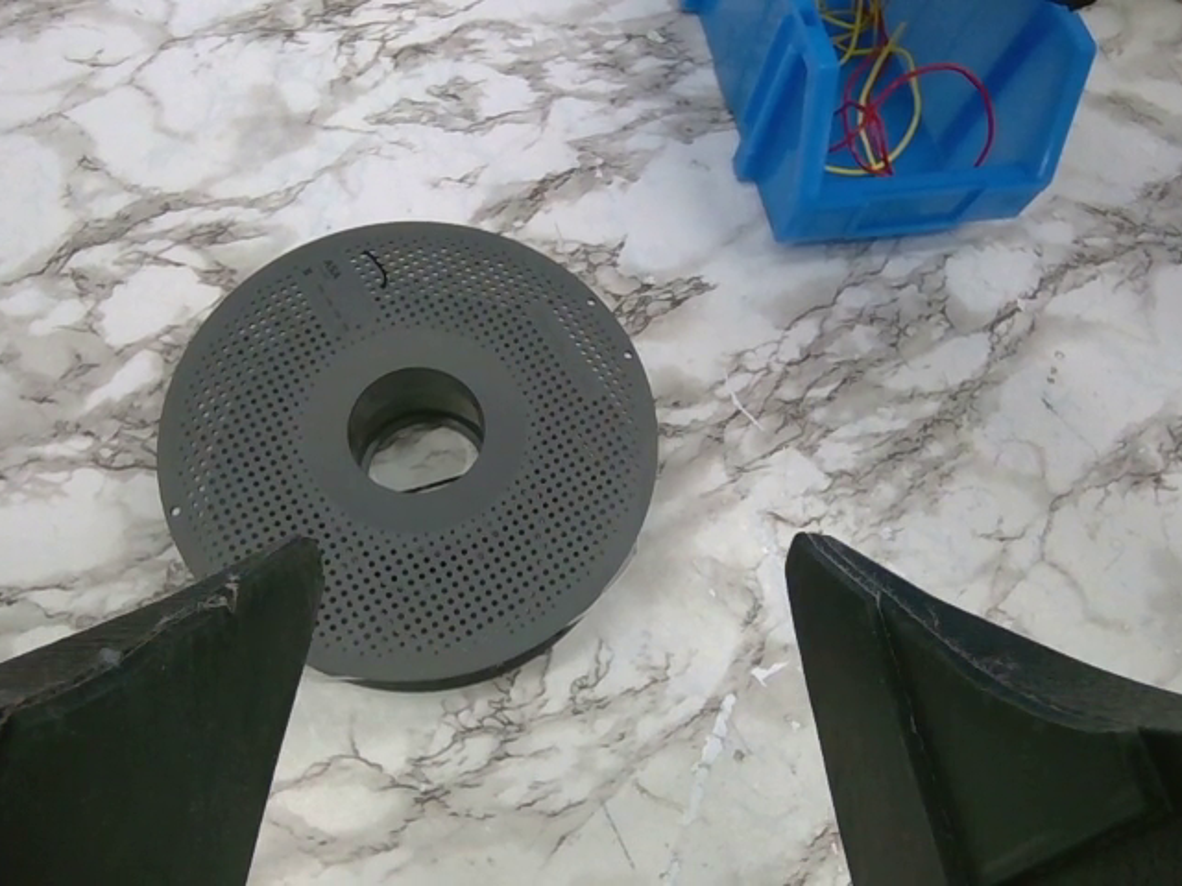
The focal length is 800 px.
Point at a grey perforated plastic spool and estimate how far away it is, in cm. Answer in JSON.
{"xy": [412, 322], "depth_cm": 34.2}
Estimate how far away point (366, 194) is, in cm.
44.0
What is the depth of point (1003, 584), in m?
0.409
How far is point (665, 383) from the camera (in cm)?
42.4
